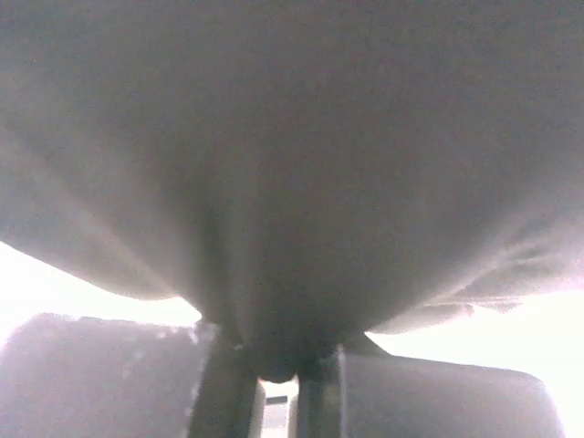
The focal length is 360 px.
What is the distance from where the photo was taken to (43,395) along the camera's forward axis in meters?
0.040

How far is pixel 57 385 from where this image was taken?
4.1 centimetres

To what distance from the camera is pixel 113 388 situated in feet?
0.137

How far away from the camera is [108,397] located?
4.1 cm
